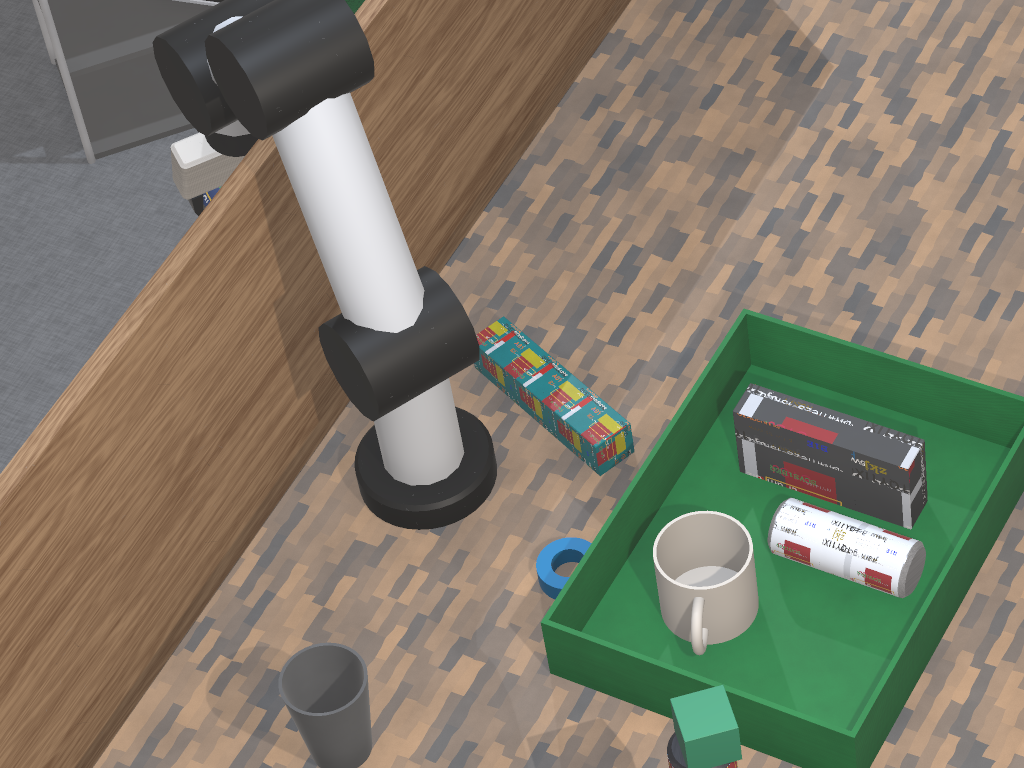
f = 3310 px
Operator: Kindly provide the distance between the cup near (329,703) and the mug near (706,578). Use m. No need to be exact.
Robot: 0.4
Operator: Which one's nearer, the surface at (1005,0) or the surface at (239,80)?
Robot: surface at (239,80)
Operator: What is the depth value of the cup near (329,703)? Use m. No need to be exact.
Robot: 2.9
Operator: How far is the box near (554,396) from the surface at (315,104)? Use m. No need to be exact.
Robot: 0.4
Operator: If I'm looking through this camera, how far away is the mug near (706,578)? Use m. No need to be exact.
Robot: 3.0
Operator: Tell me the distance from the camera to the box near (554,396). Use m. No need to be exact.
Robot: 3.1
